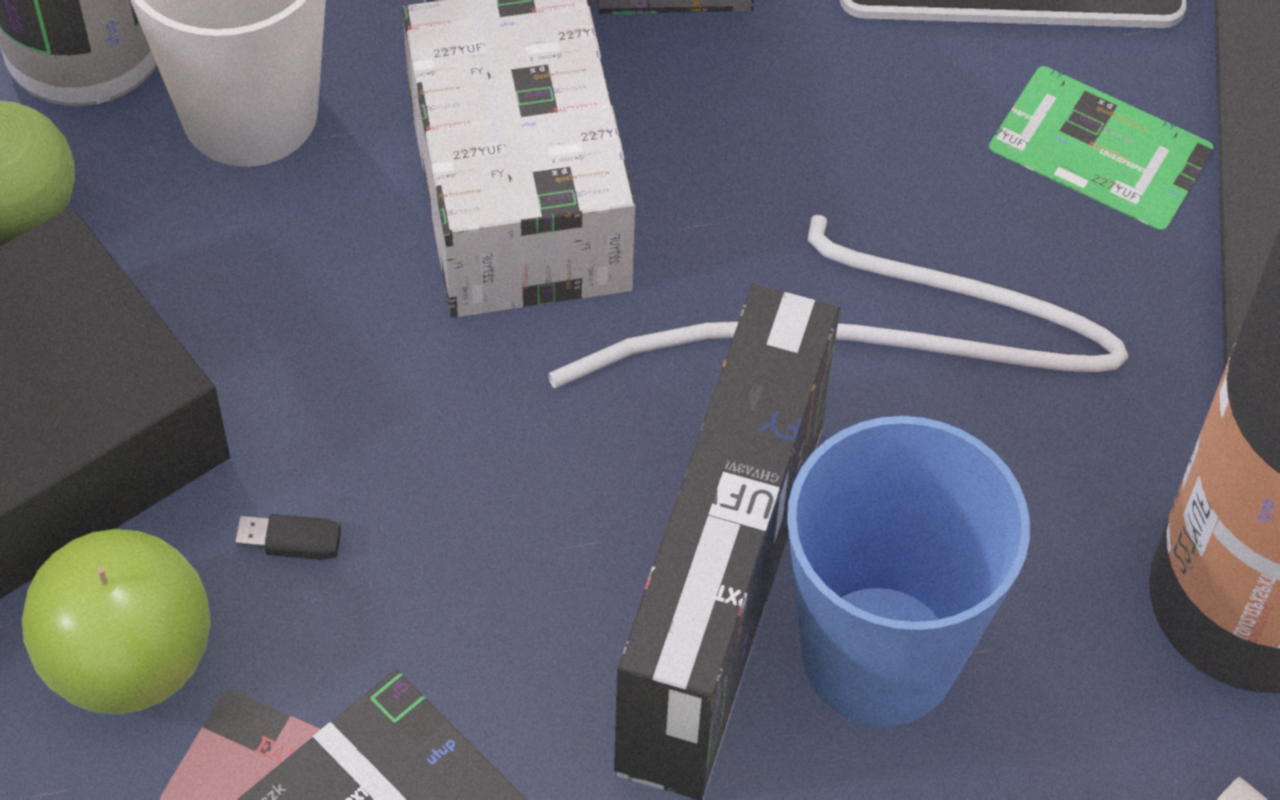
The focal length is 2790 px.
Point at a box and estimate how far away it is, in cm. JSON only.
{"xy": [519, 152], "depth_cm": 114.6}
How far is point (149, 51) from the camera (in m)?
1.226
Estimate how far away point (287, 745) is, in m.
1.079
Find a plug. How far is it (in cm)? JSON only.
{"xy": [290, 536], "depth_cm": 111.5}
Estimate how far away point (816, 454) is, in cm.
102.2
